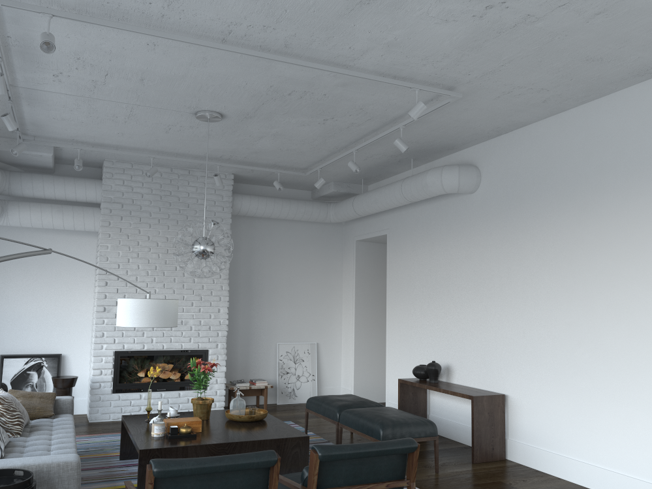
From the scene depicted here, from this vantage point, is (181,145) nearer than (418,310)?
Yes

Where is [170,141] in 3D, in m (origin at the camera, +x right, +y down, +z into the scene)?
(-1.73, -1.14, 6.45)

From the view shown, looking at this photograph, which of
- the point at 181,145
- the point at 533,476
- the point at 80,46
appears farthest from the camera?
the point at 181,145

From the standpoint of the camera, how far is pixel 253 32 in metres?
3.83

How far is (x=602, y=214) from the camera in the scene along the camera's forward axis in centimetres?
478

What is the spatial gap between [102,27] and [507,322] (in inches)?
172

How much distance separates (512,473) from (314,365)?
4.08 metres

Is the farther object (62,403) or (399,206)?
(399,206)

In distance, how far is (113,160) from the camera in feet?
24.0

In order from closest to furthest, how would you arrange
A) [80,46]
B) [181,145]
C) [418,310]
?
[80,46] < [181,145] < [418,310]

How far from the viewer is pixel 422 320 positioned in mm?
7065

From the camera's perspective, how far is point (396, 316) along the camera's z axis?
25.0ft

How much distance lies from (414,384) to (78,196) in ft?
15.3

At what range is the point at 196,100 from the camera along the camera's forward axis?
5112 mm

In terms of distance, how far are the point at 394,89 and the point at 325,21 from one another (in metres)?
1.27

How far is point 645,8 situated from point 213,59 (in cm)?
284

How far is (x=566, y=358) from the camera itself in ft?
16.5

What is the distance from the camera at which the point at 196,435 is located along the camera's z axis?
14.8ft

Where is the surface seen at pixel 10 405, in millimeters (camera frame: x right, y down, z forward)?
(-2435, 1240, 4474)

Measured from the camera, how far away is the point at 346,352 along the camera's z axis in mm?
8873

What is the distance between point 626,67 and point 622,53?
0.28 metres

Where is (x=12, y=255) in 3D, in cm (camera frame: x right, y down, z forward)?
(-151, 5, 279)

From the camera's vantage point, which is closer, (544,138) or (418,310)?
(544,138)
